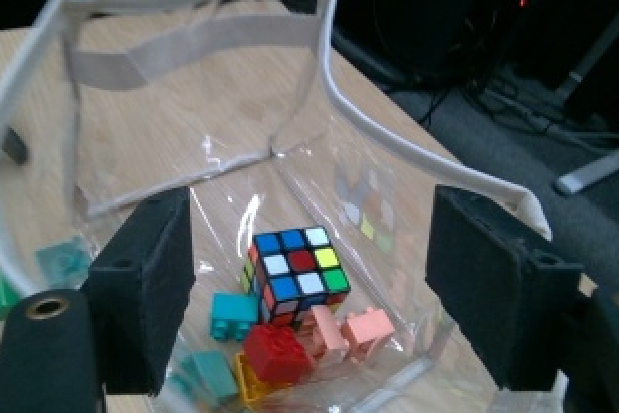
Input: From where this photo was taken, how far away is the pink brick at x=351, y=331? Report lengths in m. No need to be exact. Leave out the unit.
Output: 0.30
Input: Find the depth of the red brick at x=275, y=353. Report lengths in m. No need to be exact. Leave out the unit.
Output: 0.27
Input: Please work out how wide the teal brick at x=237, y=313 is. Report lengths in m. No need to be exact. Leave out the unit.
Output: 0.03
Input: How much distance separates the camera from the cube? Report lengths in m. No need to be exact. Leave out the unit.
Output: 0.30
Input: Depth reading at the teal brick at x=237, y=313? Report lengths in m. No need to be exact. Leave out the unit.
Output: 0.30
